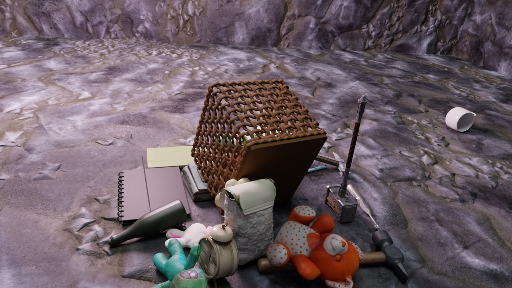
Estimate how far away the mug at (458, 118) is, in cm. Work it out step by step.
Endpoints: (446, 113), (472, 124)
Actual size: about 11.7 cm
Size in the image = sqrt((472 - 446)^2 + (124 - 113)^2) = 28 px
Focal length: about 370 px
Distance = focal length * actual size / size in the image = 370 * 11.7 / 28 = 154.6 cm
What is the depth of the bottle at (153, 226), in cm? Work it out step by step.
Endpoints: (108, 243), (184, 208)
Actual size: about 18.8 cm
Size in the image = sqrt((184 - 108)^2 + (243 - 208)^2) = 84 px
Distance = focal length * actual size / size in the image = 370 * 18.8 / 84 = 82.8 cm
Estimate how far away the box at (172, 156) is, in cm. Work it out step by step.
Endpoints: (147, 159), (193, 158)
Actual size: about 14.4 cm
Size in the image = sqrt((193 - 147)^2 + (159 - 158)^2) = 46 px
Distance = focal length * actual size / size in the image = 370 * 14.4 / 46 = 115.8 cm
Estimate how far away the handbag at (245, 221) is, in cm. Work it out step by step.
Endpoints: (245, 181), (245, 264)
Actual size: about 17.6 cm
Size in the image = 264 - 181 = 83 px
Distance = focal length * actual size / size in the image = 370 * 17.6 / 83 = 78.5 cm
